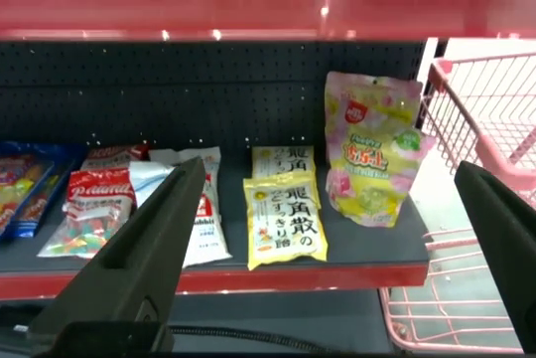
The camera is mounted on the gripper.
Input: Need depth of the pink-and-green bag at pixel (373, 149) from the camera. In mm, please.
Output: 497
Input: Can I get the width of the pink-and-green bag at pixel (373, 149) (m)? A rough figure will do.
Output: 0.17
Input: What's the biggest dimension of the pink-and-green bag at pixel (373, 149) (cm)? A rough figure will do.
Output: 26
